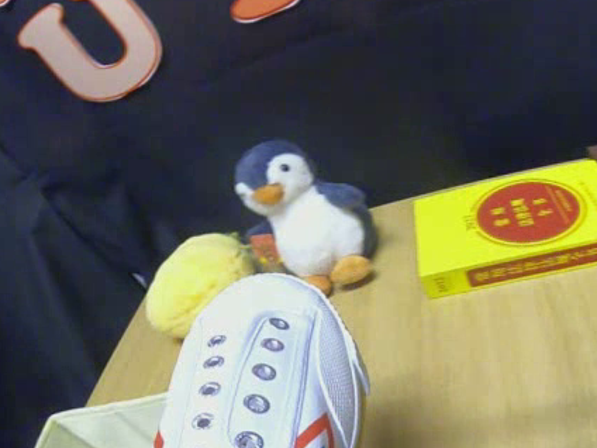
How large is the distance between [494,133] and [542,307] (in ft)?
1.299

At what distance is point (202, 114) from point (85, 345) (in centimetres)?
71.3

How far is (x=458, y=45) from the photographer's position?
0.636 m

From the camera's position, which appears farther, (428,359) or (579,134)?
(579,134)

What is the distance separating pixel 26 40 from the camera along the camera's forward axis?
0.818m

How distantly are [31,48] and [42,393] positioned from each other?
0.968 metres

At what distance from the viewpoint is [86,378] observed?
3.441ft

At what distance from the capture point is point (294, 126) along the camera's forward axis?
81.6 centimetres

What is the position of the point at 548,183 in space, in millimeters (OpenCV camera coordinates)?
(321, -76, 543)

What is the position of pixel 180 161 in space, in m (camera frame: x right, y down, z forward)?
(-0.243, -0.158, 0.947)

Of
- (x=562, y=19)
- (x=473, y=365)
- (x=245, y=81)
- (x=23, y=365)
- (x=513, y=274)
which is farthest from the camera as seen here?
(x=23, y=365)

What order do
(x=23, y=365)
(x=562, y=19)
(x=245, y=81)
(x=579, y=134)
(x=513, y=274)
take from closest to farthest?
1. (x=513, y=274)
2. (x=562, y=19)
3. (x=579, y=134)
4. (x=245, y=81)
5. (x=23, y=365)

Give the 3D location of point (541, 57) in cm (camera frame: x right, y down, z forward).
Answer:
(35.9, -31.7, 59.9)

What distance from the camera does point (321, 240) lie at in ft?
1.887

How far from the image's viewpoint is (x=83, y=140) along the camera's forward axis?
3.210ft

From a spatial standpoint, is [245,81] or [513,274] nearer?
[513,274]

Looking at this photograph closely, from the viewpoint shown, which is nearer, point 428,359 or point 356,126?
point 428,359

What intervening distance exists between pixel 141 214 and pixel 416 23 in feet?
2.639

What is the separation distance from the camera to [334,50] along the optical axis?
701mm

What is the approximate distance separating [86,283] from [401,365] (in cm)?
91.4

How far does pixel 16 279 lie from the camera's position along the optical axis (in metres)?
0.994

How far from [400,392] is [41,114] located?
1021 mm

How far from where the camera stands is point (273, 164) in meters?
0.558
